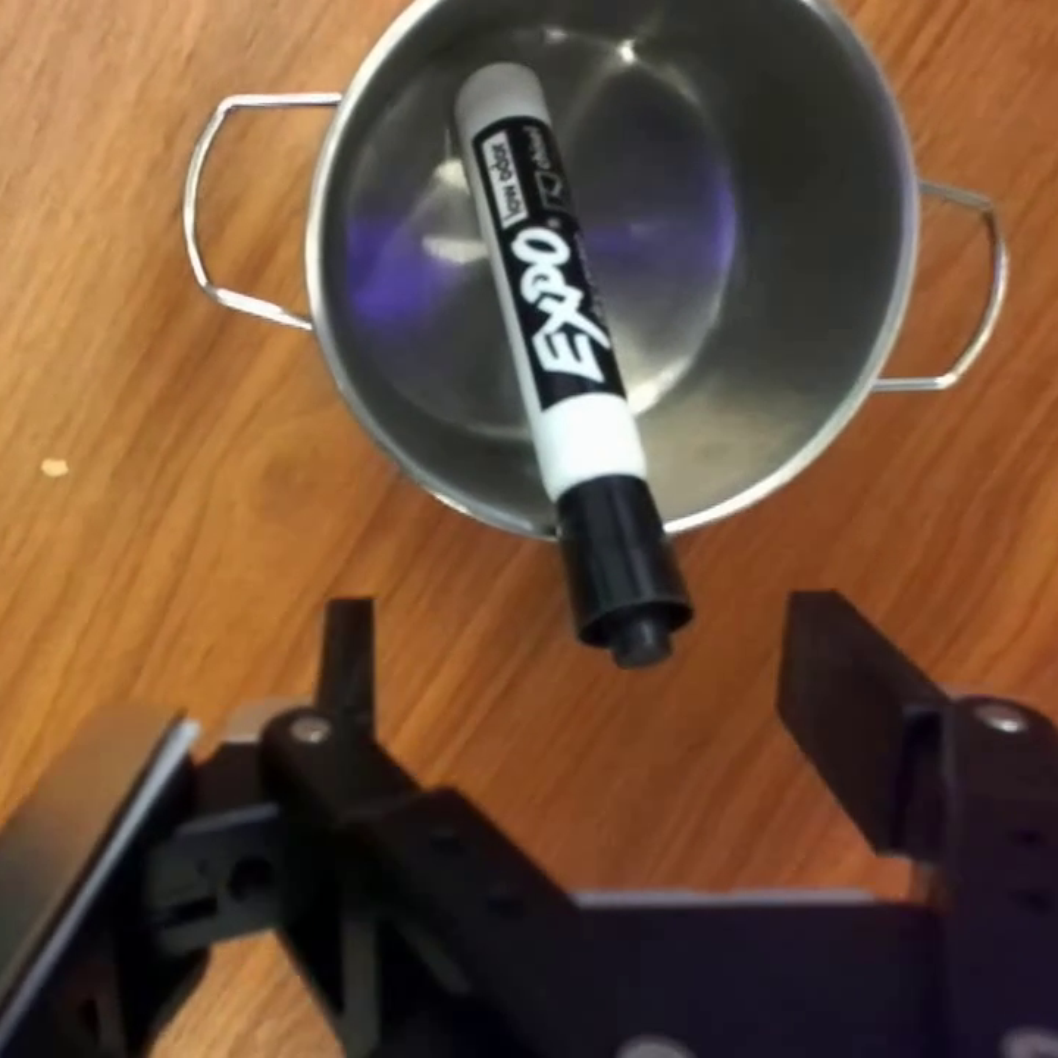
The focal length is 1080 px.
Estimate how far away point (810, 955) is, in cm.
9.3
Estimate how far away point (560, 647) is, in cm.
25.7
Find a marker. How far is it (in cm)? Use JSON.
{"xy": [591, 460], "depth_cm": 17.0}
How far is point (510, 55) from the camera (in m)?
0.214
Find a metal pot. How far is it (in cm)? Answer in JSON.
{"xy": [722, 100], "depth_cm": 20.5}
